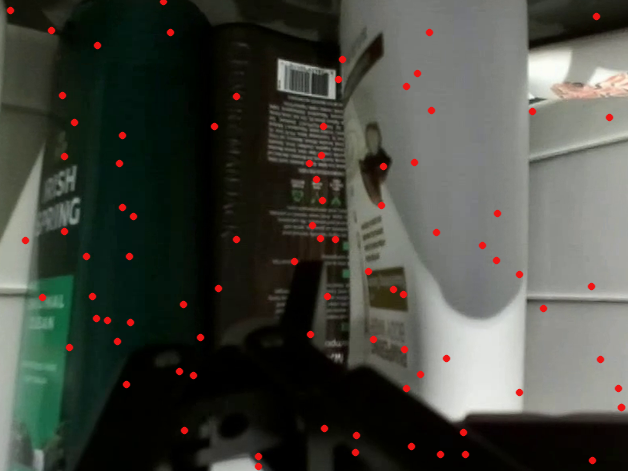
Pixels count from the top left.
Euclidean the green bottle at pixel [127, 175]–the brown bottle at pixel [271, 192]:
2.1 inches
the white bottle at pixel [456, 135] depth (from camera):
5.7 inches
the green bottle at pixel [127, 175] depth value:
7.7 inches
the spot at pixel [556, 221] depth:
10.8 inches
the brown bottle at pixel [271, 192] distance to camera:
8.9 inches
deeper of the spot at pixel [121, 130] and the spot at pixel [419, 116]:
The spot at pixel [121, 130]
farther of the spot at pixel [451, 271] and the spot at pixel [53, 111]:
The spot at pixel [53, 111]
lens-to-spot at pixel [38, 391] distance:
7.7 inches
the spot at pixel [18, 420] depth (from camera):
8.1 inches
